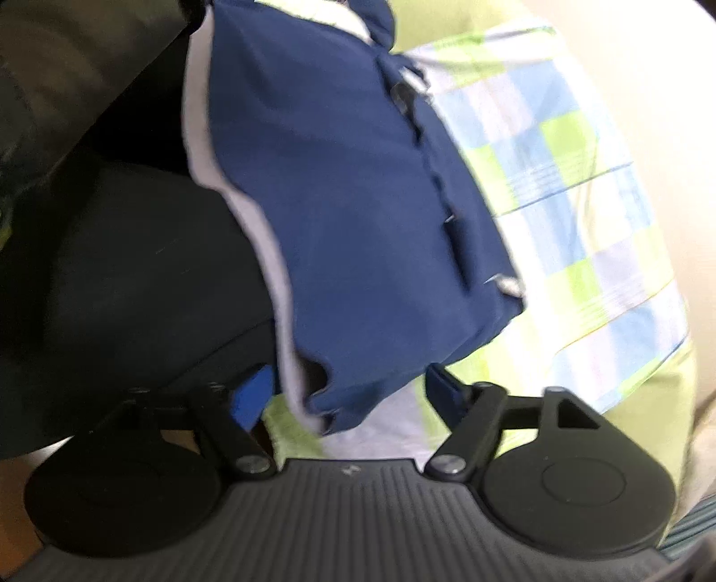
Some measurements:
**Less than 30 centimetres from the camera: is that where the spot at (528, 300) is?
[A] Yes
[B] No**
B

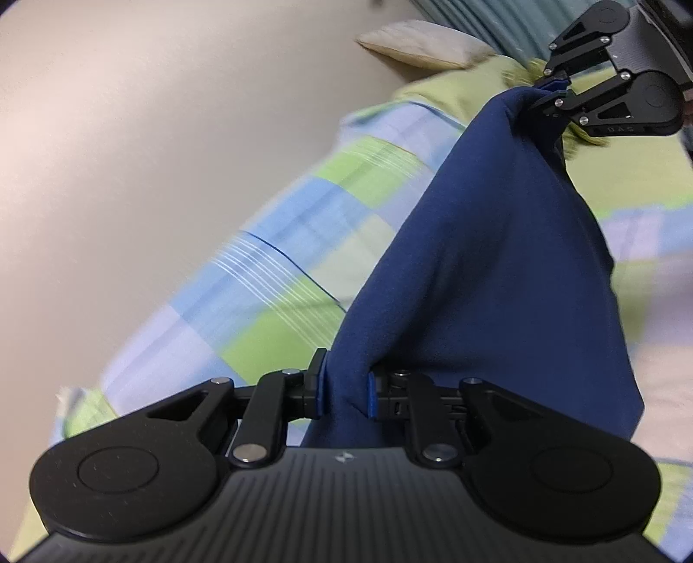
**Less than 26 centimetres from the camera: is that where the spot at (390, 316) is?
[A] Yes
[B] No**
A

